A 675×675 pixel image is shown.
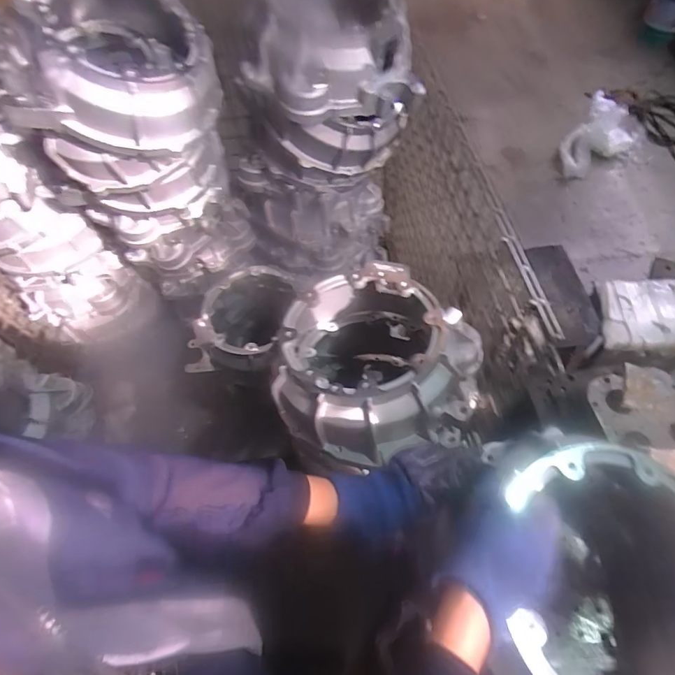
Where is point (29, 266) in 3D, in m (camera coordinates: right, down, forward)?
(-0.803, -0.185, 1.241)

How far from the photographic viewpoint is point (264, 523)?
1.351ft

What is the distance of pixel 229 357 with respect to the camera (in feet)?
3.490

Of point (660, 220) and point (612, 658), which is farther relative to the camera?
point (660, 220)

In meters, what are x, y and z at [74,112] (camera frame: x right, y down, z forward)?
(-0.447, -0.386, 0.808)

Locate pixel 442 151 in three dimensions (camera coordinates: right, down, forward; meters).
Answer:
(0.200, -0.347, 0.815)

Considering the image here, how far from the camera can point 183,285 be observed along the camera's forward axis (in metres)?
1.358

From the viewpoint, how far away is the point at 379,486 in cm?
49.8

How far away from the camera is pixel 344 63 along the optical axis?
31.94 inches

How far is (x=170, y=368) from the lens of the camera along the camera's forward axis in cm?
147.9

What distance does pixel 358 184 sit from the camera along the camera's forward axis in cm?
111.8

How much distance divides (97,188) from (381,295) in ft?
2.059

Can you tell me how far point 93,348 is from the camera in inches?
58.08

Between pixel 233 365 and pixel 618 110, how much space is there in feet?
6.512

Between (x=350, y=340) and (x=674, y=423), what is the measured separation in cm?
74.5

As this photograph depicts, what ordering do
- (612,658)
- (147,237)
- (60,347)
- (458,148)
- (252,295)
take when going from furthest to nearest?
(60,347) → (252,295) → (147,237) → (458,148) → (612,658)

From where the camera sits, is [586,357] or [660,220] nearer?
[586,357]

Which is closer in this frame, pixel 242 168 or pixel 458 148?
pixel 458 148

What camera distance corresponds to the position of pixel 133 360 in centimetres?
147.7

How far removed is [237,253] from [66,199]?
422 millimetres

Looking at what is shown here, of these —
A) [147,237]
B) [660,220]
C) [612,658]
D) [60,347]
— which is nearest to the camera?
[612,658]

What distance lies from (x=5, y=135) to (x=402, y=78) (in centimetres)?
85.6

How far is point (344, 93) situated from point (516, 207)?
3.883ft
